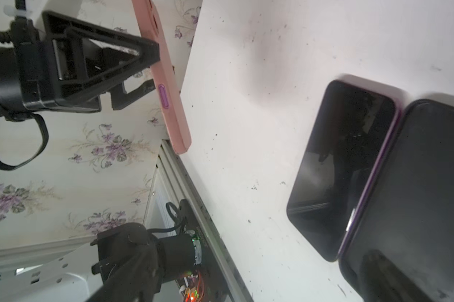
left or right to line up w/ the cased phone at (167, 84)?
left
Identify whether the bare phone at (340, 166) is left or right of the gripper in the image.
right
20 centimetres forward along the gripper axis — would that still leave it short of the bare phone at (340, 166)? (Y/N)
N
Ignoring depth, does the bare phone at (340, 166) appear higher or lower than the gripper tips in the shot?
higher
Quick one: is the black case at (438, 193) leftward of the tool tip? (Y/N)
N
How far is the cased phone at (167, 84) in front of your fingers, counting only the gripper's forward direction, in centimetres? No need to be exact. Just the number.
15
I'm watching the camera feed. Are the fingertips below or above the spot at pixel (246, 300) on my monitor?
above
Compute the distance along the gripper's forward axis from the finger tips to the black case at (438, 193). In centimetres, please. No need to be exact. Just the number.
6
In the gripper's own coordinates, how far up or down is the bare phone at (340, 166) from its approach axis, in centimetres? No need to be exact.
4 down
